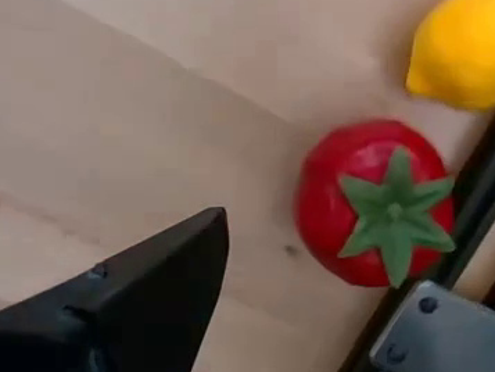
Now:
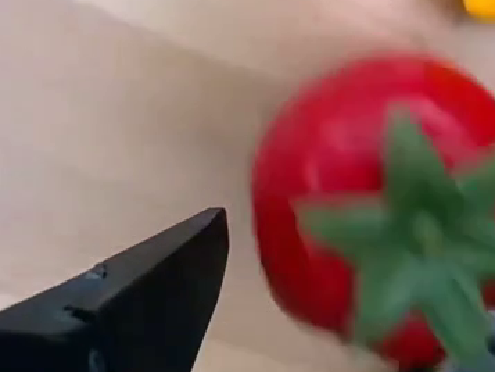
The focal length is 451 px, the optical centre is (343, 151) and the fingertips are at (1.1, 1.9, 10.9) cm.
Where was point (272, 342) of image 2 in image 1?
[274, 300]
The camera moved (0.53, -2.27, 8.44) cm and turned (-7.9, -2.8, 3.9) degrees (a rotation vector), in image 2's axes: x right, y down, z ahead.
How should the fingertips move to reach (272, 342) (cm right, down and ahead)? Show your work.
In image 1: (274, 300)
Lens distortion: small
With the camera's turn undone = (274, 300) rotated by (7.9, 2.8, -3.9) degrees = (306, 236)
Shift in y = 236 − 342 = -106 px
Pixels from centre = 236 − 151 = 85 px
Depth = (focal length × move down − pixels from centre × move ahead) / shift = (451 × (-2.27) − 85 × 8.44) / (-106) = (-1023.77 − 717.4) / (-106) = -1741.17 / (-106) = 16.4 cm
Right of the camera = (x − centre x) × depth / focal length = (272 − 343) × 16.4 / 451 = -2.6 cm
Down from the camera = (y − centre y) × depth / focal length = (342 − 151) × 16.4 / 451 = 6.9 cm
Offset = (right, down, depth) − fingertips = (-2.6, 6.9, 16.4) − (1.1, 1.9, 10.9) = (-3.7, 5.0, 5.5) cm
Is that point where the fingertips would close? no
